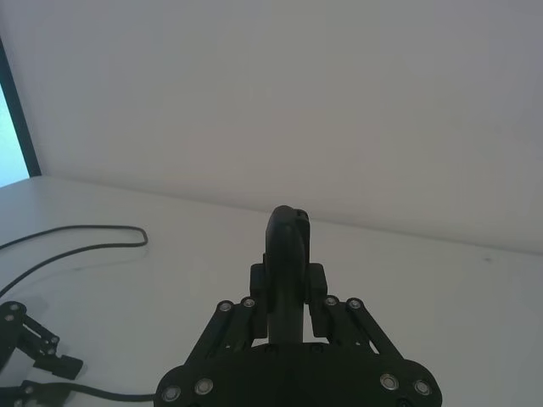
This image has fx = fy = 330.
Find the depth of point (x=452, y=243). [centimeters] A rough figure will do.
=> 52 cm.
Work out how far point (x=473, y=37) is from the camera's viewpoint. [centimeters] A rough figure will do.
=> 43 cm.
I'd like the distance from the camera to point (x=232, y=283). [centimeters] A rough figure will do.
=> 41 cm.
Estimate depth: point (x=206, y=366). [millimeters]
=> 106 mm.
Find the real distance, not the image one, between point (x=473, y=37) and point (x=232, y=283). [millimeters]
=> 439 mm.
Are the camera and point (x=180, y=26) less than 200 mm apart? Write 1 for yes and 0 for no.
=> 0
